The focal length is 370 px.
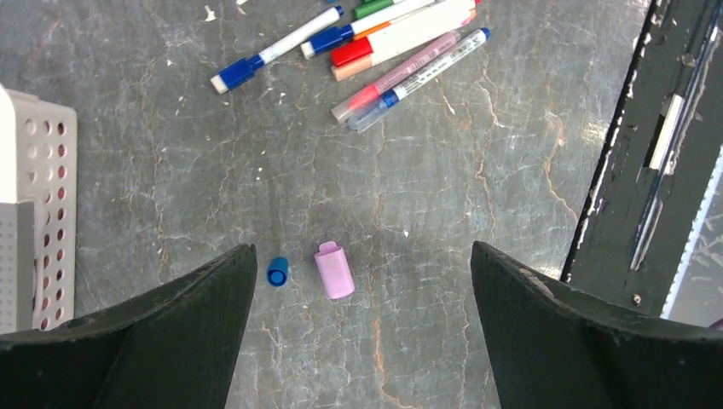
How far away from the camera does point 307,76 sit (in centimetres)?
28.6

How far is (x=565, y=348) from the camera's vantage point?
0.078 m

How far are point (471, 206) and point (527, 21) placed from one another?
161 mm

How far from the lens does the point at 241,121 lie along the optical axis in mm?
284

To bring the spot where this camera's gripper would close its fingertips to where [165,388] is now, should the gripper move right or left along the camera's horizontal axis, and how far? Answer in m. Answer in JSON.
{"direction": "left", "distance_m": 0.043}

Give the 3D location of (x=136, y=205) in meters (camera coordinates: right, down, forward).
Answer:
(-0.177, 0.000, 0.281)

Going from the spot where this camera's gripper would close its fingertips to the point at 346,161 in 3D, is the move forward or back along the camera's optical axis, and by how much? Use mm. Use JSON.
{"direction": "forward", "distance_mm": 152}

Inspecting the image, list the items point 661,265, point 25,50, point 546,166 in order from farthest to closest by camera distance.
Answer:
point 661,265 → point 546,166 → point 25,50

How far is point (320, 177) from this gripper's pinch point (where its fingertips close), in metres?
0.160

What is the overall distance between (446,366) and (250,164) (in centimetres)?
25.5

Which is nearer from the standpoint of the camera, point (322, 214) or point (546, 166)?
point (322, 214)

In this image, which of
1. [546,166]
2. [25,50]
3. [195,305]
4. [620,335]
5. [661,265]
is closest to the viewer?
[620,335]

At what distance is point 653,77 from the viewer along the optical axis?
0.332m

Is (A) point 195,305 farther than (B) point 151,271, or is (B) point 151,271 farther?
(B) point 151,271

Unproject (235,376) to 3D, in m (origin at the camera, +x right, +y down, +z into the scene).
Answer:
(-0.113, 0.147, 0.315)

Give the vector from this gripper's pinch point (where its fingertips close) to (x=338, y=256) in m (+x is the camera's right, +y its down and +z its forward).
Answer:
(-0.021, 0.022, 0.146)

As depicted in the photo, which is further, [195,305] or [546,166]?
[546,166]

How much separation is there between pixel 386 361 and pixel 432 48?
0.890 ft

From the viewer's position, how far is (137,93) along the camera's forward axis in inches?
10.60

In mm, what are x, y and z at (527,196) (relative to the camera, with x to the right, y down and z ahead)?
(144, -8, 331)

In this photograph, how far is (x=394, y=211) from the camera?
314 millimetres

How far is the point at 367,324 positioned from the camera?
12.85 inches

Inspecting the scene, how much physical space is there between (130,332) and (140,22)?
274 millimetres

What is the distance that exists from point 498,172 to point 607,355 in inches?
10.80

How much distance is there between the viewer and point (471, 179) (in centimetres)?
32.0

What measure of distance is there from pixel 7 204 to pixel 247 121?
0.487 feet

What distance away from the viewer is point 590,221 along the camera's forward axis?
345 millimetres
